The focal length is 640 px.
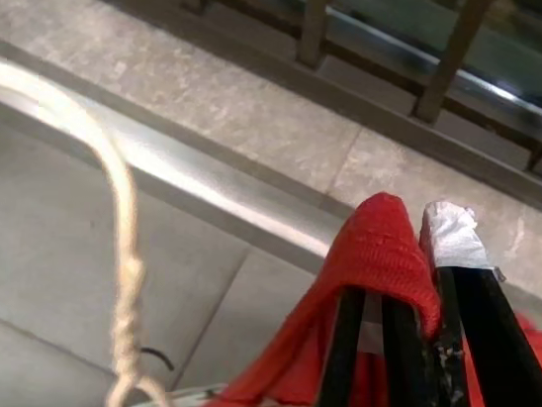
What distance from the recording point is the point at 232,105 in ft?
2.309

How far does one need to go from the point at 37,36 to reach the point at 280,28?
25.9cm

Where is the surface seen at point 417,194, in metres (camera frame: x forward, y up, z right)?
(0.697, 0.010, 0.165)

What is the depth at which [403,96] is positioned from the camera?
2.158 ft

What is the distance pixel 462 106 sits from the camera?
65.9cm

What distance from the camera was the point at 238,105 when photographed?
70.4 cm

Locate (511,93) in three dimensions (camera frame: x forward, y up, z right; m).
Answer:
(0.650, 0.116, 0.255)

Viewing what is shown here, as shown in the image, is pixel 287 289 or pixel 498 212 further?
pixel 287 289

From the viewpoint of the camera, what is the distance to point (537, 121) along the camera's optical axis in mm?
660

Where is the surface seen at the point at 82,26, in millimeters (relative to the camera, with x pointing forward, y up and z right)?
(733, 189, -198)

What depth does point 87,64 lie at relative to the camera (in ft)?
2.346

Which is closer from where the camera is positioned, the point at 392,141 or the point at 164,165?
the point at 392,141

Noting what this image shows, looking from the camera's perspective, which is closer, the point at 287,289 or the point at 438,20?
the point at 438,20

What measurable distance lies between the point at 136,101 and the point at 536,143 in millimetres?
423

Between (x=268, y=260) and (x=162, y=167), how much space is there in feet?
0.649

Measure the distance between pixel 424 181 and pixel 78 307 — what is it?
0.506 meters

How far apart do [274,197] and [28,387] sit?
15.74 inches

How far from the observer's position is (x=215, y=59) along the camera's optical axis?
28.52 inches

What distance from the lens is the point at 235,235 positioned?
0.939m

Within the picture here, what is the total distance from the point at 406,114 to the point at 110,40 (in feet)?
1.084

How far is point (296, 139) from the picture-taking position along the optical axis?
69.1 cm
